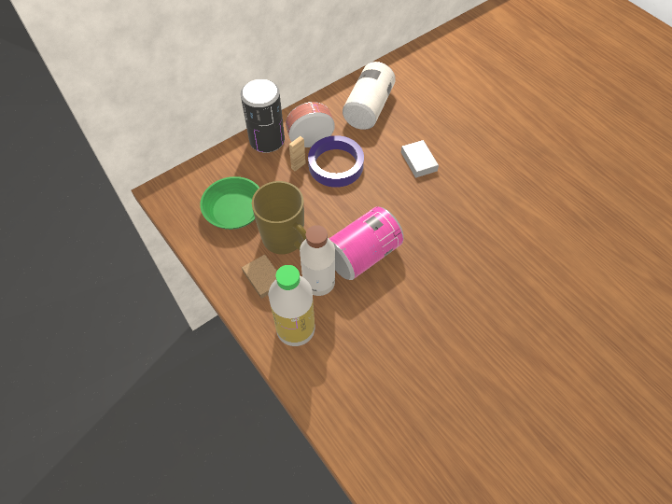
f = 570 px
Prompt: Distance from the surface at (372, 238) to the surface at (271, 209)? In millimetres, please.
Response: 184 millimetres

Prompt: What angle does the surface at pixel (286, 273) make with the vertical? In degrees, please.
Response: 90 deg

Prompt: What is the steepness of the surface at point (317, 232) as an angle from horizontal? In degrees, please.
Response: 0 deg

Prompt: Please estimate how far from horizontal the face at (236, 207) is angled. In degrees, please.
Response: 0 deg

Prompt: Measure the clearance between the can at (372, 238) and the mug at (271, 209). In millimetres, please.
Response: 20 millimetres

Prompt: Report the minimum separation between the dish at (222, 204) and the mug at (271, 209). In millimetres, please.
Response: 11 millimetres

